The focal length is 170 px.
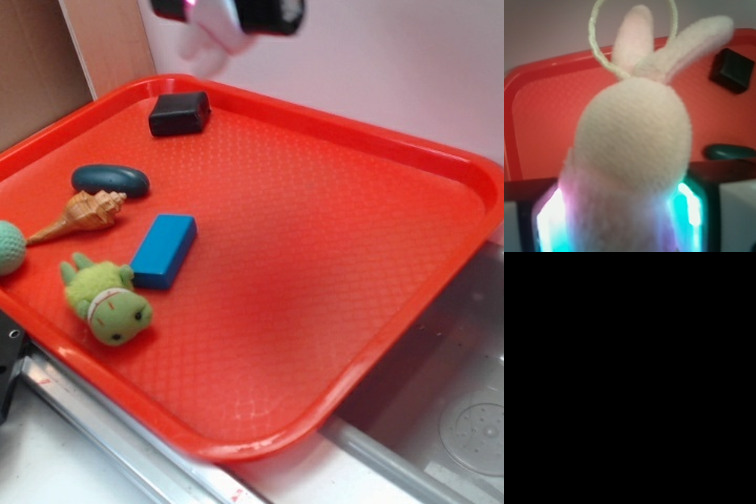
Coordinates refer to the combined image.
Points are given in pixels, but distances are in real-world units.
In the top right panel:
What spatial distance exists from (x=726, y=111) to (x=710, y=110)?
2.4 cm

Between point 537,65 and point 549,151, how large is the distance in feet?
0.35

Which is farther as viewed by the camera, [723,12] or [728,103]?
[728,103]

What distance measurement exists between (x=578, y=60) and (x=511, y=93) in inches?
3.79

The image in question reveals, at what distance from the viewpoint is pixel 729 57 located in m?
0.22

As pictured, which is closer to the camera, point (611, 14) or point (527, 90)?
point (611, 14)

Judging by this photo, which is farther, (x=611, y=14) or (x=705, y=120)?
(x=705, y=120)

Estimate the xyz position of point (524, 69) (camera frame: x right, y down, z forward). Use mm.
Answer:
(-132, -72, 204)

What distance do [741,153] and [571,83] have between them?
0.743ft

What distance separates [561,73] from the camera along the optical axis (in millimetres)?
215

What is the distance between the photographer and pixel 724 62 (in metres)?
0.22

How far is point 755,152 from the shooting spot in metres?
0.21

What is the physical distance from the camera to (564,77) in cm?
21.7

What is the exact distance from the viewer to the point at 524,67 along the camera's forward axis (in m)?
0.20

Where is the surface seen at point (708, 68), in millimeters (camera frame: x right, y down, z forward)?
(106, -78, 236)

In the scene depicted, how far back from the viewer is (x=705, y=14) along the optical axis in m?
0.20

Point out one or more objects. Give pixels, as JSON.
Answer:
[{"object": "pink bunny", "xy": [633, 141]}]

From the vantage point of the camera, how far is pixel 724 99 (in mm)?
234
